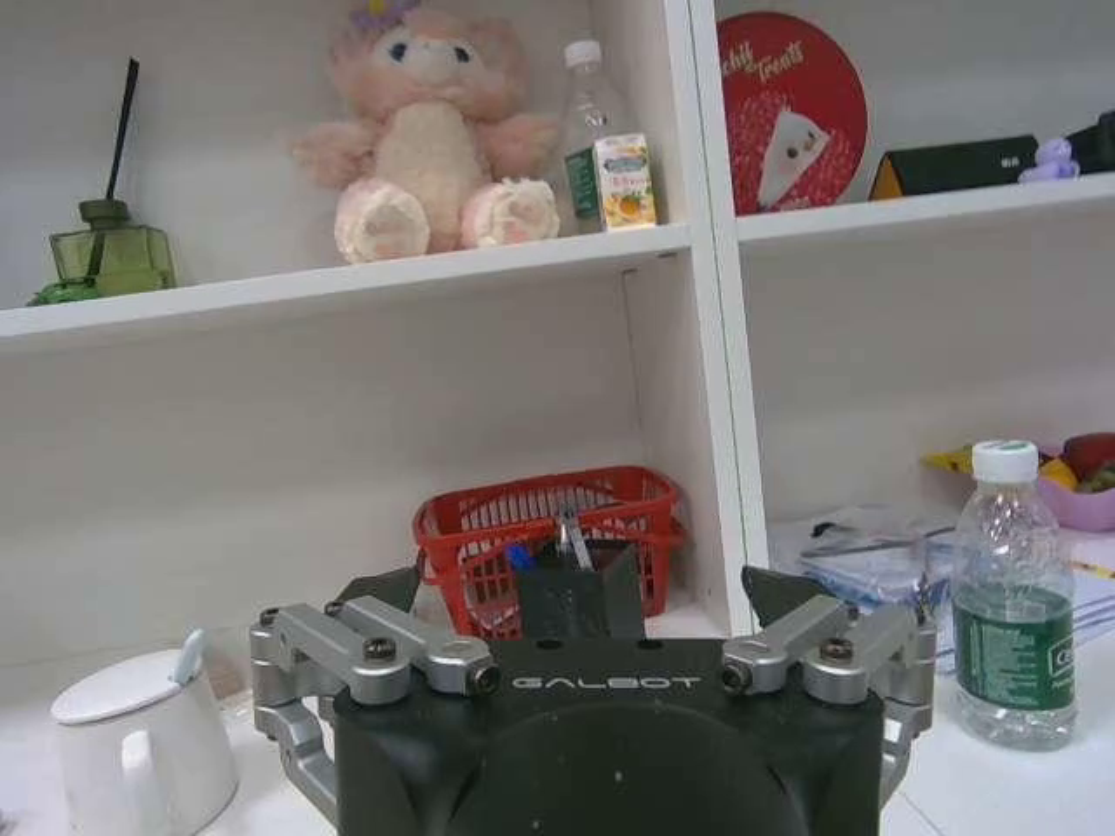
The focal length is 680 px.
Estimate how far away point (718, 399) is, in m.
0.540
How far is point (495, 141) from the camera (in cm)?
63.6
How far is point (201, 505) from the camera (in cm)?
73.5
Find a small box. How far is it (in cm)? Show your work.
Location: (621, 157)
Edge pixels: (601, 185), (651, 178)
Size in pixels = √((651 − 601)² + (185 − 178)²) = 50 px
Actual size ≈ 4.1 cm
Depth = focal length × actual size / size in pixels = 680 × 4.1 / 50 = 55.8 cm
